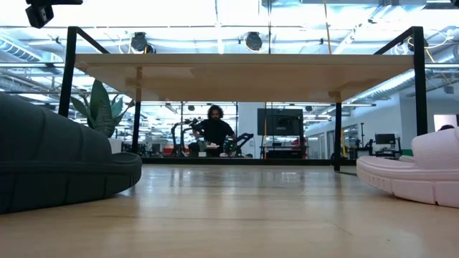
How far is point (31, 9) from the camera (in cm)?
44.6
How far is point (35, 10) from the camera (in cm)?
46.7
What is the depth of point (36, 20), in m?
0.46
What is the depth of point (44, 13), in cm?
47.7
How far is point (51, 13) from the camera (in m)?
0.50
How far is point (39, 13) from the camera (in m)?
0.48
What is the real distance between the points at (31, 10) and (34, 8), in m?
0.02
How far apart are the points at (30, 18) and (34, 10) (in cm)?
2.0
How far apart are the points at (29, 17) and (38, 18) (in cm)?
1.7
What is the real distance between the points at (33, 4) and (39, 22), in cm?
3.3
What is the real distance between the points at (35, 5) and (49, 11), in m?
0.04
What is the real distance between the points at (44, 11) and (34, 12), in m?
0.03
